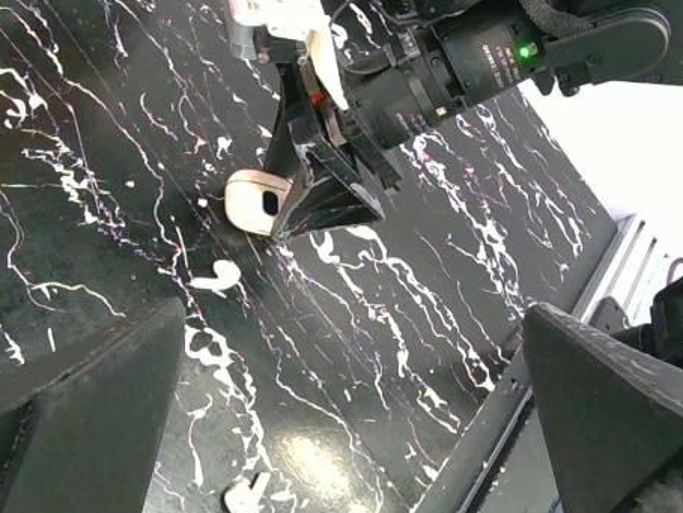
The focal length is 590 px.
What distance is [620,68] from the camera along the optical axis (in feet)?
0.94

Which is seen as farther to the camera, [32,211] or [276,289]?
[276,289]

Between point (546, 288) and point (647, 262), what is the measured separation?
257 mm

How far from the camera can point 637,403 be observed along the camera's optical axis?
0.09m

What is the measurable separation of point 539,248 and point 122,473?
0.58 meters

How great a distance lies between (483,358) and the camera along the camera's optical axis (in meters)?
0.51

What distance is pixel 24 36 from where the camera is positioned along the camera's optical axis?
14.66 inches

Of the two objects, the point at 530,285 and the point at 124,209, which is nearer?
the point at 124,209

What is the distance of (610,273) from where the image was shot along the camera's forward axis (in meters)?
0.70

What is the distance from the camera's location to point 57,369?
0.316 feet

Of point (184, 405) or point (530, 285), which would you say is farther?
point (530, 285)

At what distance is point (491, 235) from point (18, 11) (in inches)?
17.21

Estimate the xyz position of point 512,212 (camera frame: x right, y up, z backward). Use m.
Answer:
(0.183, 0.047, -0.622)

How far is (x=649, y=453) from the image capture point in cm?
8.5

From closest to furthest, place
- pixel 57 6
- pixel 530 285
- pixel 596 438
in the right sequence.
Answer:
pixel 596 438 → pixel 57 6 → pixel 530 285

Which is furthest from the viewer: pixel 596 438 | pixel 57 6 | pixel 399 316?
pixel 399 316

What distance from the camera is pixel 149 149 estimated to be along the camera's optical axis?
1.292 ft

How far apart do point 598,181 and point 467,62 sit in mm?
538

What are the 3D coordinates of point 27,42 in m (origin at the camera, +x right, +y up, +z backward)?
(-0.200, 0.136, -0.372)

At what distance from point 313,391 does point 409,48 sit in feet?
0.74

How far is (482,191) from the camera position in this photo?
1.988 feet

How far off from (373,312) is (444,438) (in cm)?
11.0

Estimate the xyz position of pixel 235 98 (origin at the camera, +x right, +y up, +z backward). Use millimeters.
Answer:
(-83, 123, -457)
